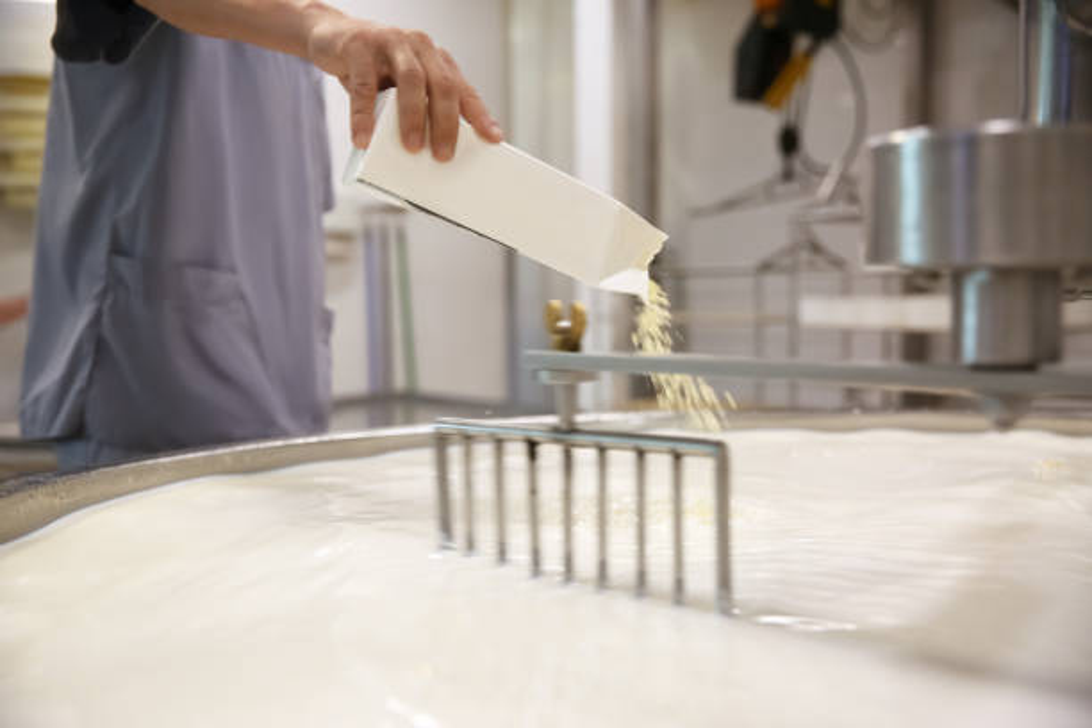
Query: Exceeds 3 centimeters in width: the white carton near <512, 202>?
Result: yes
Query: Given the white carton near <512, 202> and the gray apron near <179, 252>, return the one farther from the camera.
Result: The gray apron is deeper.
Query: Work out how long the metal frame near <602, 452> is. Report lengths in cm.
Result: It's 19.8 centimeters long.
Query: how long is the thing, the metal tube near <580, 438>
Report lengths in cm.
Result: My estimate is 19.0 centimeters.
